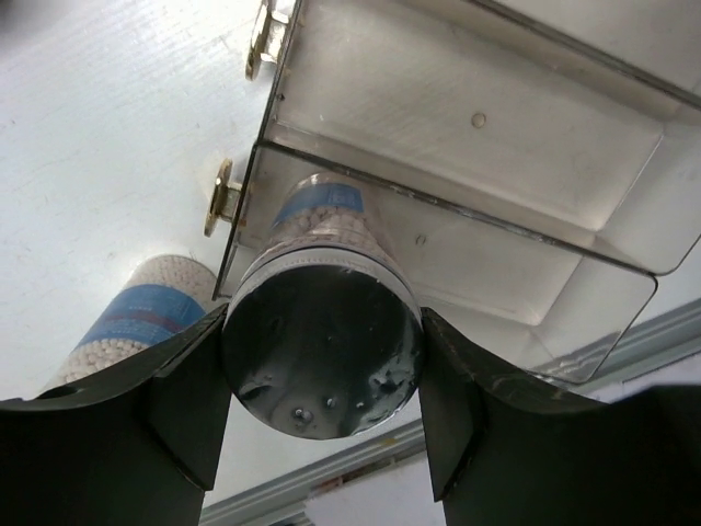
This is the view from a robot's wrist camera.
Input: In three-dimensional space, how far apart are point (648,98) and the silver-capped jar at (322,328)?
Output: 248 millimeters.
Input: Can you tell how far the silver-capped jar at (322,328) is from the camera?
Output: 120 millimeters.
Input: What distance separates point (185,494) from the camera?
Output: 99 millimeters.
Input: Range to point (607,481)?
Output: 45 millimeters.
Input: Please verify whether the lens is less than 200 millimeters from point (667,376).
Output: No.
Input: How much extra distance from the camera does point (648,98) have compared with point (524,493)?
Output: 182 millimeters.
